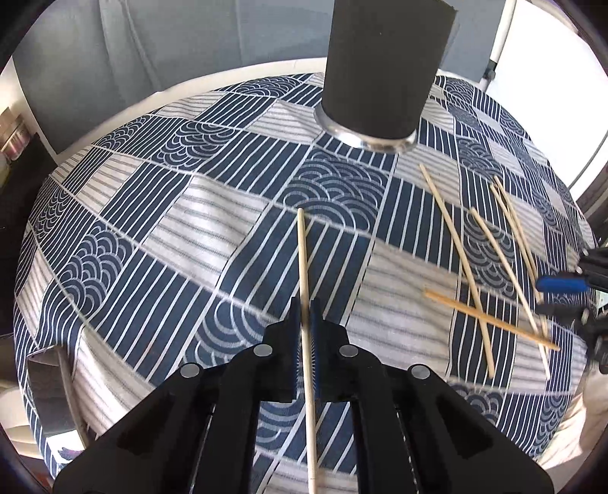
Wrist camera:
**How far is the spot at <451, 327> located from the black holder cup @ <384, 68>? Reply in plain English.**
approx 19.6 cm

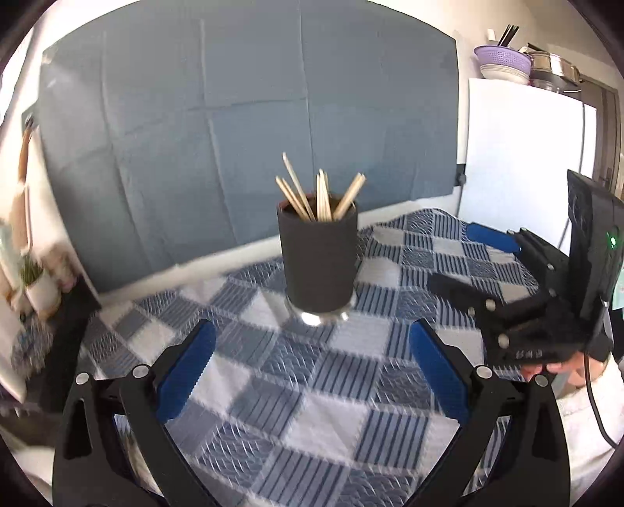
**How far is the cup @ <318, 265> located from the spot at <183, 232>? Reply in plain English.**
approx 32.4 cm

